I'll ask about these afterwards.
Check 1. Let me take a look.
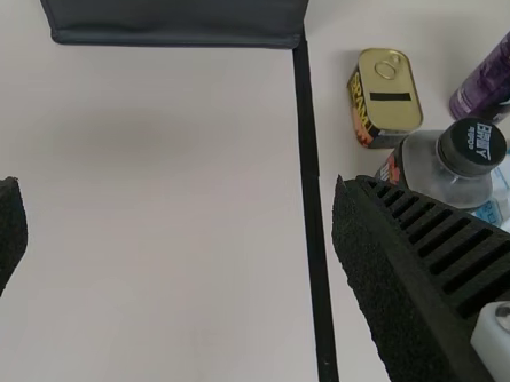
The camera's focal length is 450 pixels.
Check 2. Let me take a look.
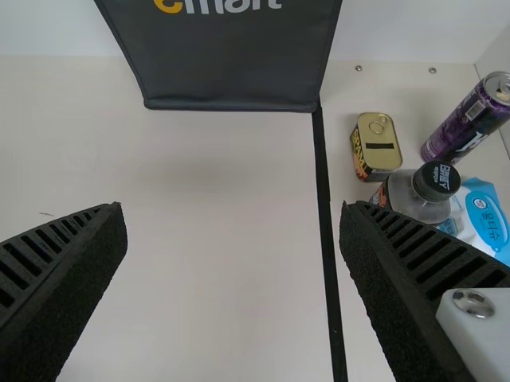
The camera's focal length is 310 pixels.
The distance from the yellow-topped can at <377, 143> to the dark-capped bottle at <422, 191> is 7.0 in.
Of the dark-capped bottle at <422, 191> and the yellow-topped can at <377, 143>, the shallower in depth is the dark-capped bottle.
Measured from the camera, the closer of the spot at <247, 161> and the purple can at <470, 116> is the purple can at <470, 116>.
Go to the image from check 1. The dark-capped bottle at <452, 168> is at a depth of 12.9 in.
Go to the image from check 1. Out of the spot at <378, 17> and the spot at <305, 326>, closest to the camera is the spot at <305, 326>.
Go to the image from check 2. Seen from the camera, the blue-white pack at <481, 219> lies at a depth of 16.2 in.
